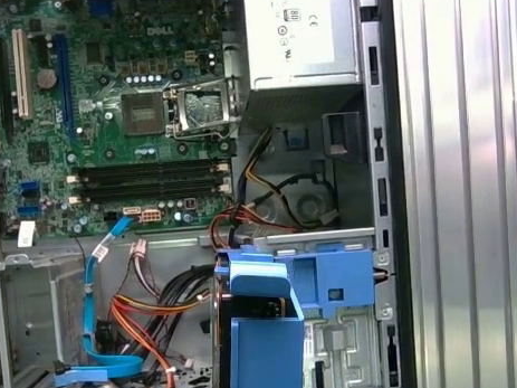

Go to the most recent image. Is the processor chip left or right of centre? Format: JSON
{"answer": "left"}

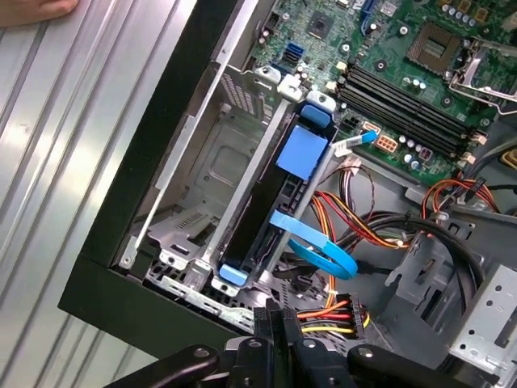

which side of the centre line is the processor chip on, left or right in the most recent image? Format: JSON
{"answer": "right"}

